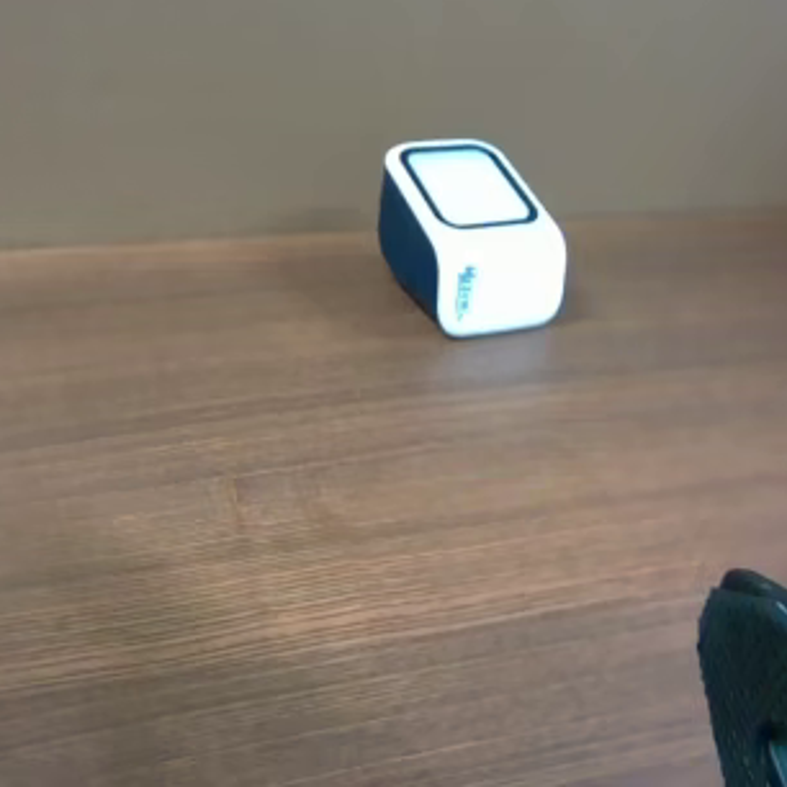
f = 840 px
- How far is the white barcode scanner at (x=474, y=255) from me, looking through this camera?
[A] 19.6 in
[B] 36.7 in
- [A] 19.6 in
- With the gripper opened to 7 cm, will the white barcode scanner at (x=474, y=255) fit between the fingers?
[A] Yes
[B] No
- [B] No
